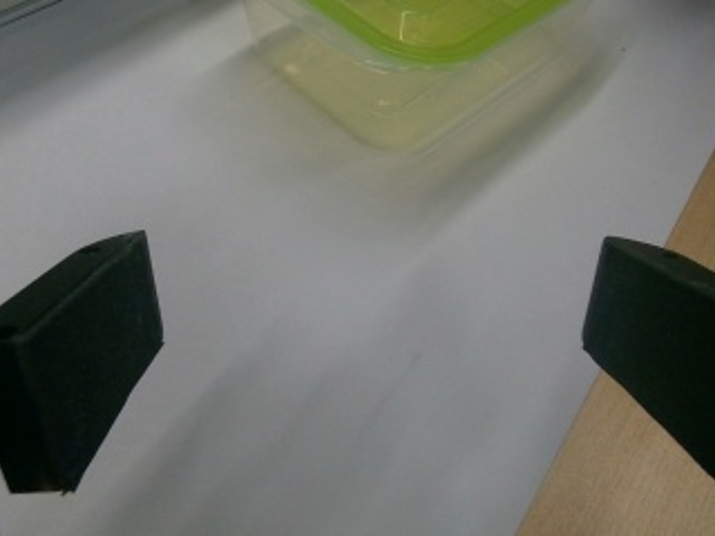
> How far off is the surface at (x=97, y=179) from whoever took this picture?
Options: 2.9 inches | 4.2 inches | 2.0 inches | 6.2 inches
6.2 inches
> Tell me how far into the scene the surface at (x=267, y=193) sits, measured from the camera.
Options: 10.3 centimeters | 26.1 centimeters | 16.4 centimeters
16.4 centimeters
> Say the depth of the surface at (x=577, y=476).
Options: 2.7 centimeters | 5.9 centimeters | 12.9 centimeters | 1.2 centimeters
12.9 centimeters
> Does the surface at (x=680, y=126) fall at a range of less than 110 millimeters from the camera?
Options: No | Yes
No
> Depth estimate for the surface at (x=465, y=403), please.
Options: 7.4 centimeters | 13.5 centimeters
13.5 centimeters
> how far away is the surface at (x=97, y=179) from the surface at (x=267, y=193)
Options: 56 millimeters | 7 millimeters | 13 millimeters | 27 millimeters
56 millimeters
